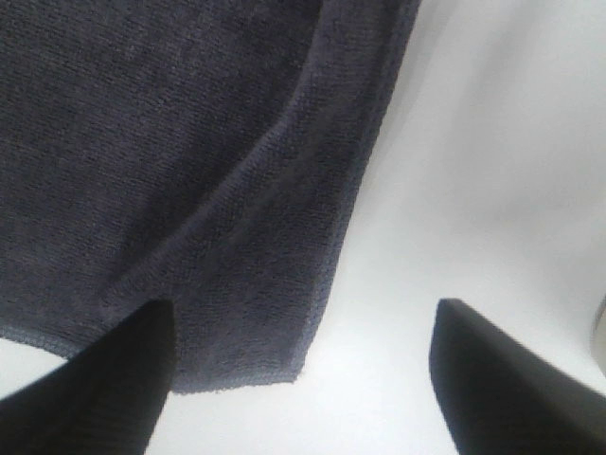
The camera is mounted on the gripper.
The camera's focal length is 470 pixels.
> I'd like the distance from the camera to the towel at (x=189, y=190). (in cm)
16.5 centimetres
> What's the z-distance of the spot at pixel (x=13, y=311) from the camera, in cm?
17.6 centimetres
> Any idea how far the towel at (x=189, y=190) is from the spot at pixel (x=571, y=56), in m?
0.138 metres
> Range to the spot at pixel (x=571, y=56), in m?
0.163 metres
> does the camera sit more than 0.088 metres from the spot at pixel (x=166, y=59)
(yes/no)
yes
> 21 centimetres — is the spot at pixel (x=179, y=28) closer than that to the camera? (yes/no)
yes
